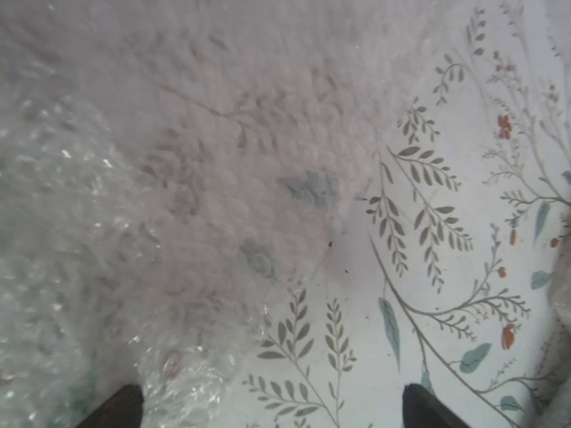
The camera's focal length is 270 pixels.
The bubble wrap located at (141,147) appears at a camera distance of 8.6cm.
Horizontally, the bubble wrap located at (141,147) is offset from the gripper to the left.
